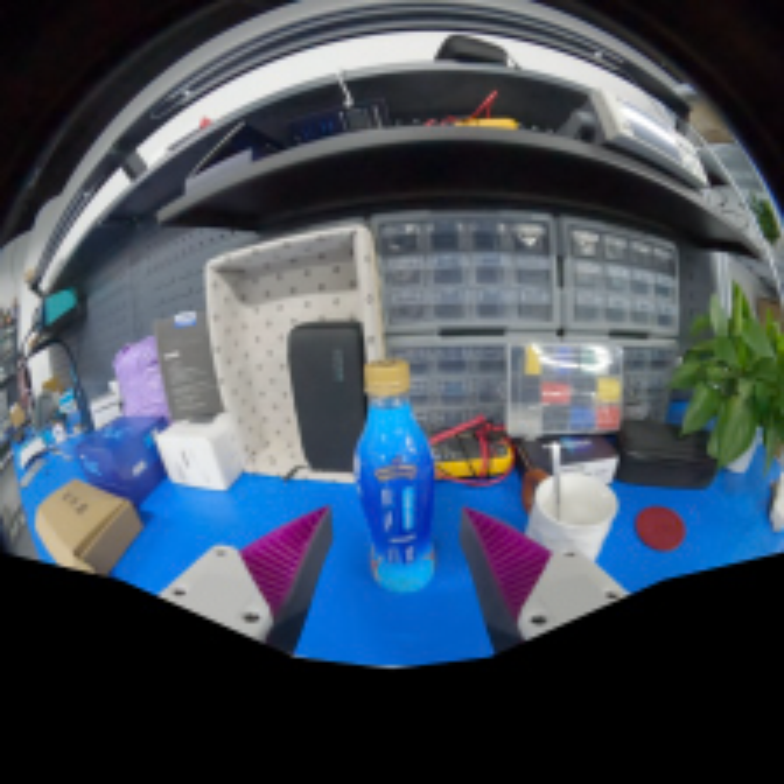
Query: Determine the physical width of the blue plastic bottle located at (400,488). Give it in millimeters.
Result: Around 53 millimeters
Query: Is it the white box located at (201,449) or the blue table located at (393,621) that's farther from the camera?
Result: The white box
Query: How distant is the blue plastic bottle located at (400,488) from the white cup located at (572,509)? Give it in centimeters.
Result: Around 16.7 centimeters
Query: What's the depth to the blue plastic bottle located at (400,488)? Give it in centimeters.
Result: Around 20.7 centimeters
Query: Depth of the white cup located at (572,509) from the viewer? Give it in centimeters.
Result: Around 23.1 centimeters
